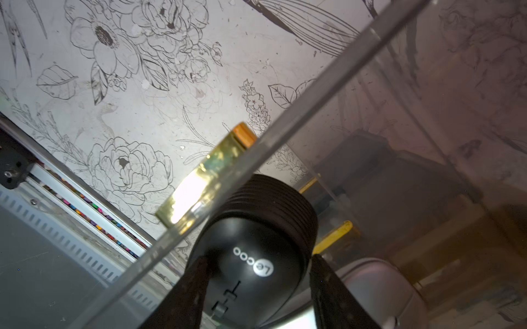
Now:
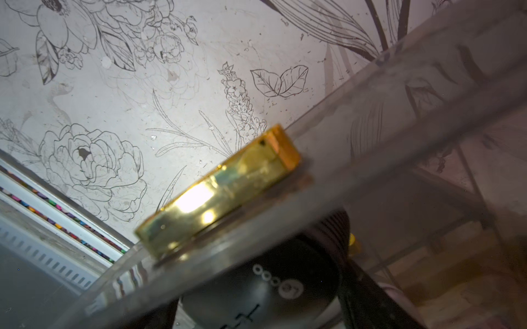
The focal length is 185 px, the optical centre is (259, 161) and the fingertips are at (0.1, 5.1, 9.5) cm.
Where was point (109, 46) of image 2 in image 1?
[148, 71]
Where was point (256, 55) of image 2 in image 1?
[273, 72]
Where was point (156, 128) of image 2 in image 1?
[184, 139]
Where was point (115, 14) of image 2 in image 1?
[154, 44]
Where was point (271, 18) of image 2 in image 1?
[287, 39]
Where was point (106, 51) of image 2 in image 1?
[146, 75]
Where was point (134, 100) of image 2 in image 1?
[167, 115]
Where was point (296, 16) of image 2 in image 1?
[309, 36]
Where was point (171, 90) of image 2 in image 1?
[198, 105]
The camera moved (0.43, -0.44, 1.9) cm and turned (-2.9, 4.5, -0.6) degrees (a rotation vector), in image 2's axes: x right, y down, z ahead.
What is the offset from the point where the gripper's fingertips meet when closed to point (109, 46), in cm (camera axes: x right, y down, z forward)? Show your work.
Match in image 1: (148, 71)
Lens distortion: small
With the camera's turn undone = (148, 71) rotated by (2.9, -4.5, 0.6) degrees = (125, 53)
Shift in x = 125 - 109 = 16 px
Pixels from centre = 125 - 259 = -134 px
Depth = (focal length × move right - pixels from centre × move ahead) / shift = (185 × 0.43 - (-134) × 1.9) / 16 = (79.55 - (-254.6)) / 16 = 334.15 / 16 = 20.9 cm
Right of the camera ≈ -16.9 cm
Down from the camera ≈ -12.1 cm
From the fingertips = (right, down, depth) - fingertips = (-16.9, -12.1, 20.9) - (0.1, 5.1, 9.5) = (-17.0, -17.2, 11.4) cm
Would closing now pinch that exact spot? no
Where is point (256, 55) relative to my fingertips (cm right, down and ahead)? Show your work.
Match in image 1: (273, 72)
Lens distortion: small
With the camera's turn undone = (273, 72) rotated by (2.9, -4.5, 0.6) degrees = (260, 61)
Shift in y = 61 - 55 = 6 px, too small to triangulate
Depth by eye ≈ 20.8 cm
Right of the camera ≈ -0.2 cm
Down from the camera ≈ -11.1 cm
From the fingertips = (right, down, depth) - fingertips = (-0.2, -11.1, 20.8) - (0.1, 5.1, 9.5) = (-0.3, -16.2, 11.3) cm
Would closing now pinch that exact spot? no
